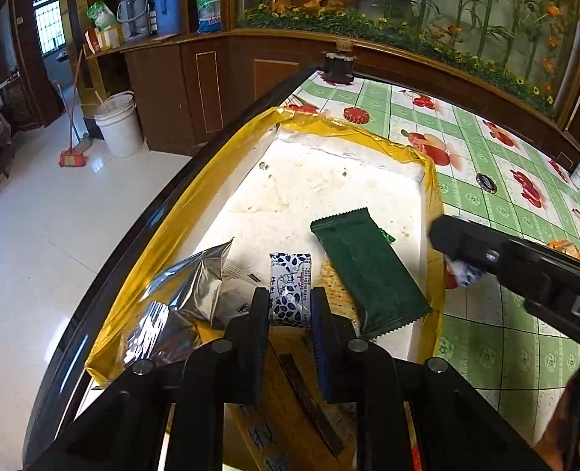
Input: please estimate depth for the point at column 333, row 353
Roughly is fine. Spell it out.
Output: Eight centimetres.
Input: please estimate depth for the point at column 205, row 286
Roughly is fine. Spell it out.
Output: Twelve centimetres.
Input: please estimate depth for the point at column 130, row 236
Roughly is fine. Spell it out.
Output: Twenty-two centimetres.
Input: please estimate depth for the point at column 80, row 242
Roughly is fine. Spell it out.
Output: One hundred six centimetres.
Input: please estimate depth for the point at column 338, row 378
Roughly is fine. Spell it out.
Output: Seven centimetres.
Input: please estimate depth for the point at column 155, row 87
Roughly is fine. Spell it out.
Output: One hundred thirteen centimetres.
Input: Tell me the distance between the point at column 333, row 353 and the point at column 83, row 95. Roughly is fine. Spell it out.
Output: Two hundred thirty-two centimetres.
Input: What depth would a depth sensor at the camera report for the point at column 83, row 95? Roughly is fine. Spell it out.
Output: One hundred thirty-four centimetres.
